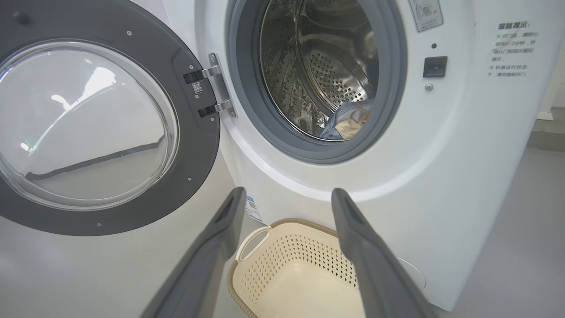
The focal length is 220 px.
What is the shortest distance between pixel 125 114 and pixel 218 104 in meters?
0.18

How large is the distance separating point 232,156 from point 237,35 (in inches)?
11.94

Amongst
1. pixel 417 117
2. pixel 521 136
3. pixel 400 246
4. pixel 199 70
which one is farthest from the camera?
pixel 199 70

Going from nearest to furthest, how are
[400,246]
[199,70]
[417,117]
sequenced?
[417,117] < [400,246] < [199,70]

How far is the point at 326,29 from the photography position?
632mm

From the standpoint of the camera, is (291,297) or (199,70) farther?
(291,297)

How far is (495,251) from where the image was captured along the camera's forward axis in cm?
51.2

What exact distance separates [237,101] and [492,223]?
495 millimetres

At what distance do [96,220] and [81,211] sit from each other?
35 mm

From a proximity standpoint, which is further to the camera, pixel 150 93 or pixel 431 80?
pixel 150 93

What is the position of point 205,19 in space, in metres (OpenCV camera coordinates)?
(-0.146, -0.307, 0.420)

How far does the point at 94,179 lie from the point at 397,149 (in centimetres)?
53.8

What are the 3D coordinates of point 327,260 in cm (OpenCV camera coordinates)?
(12.1, 21.5, 54.8)

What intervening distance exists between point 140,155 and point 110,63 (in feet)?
0.55

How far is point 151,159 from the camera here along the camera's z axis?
1.485 feet

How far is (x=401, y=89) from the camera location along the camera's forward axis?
27.6 cm

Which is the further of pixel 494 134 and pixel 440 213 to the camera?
pixel 440 213

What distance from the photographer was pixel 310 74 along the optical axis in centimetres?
75.4

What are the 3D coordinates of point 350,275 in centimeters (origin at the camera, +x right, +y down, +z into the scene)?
(16.7, 23.7, 51.0)

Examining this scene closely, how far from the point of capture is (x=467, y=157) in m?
0.25

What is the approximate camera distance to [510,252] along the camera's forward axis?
500mm

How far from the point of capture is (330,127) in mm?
516

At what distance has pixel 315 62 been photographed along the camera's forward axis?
71.9cm
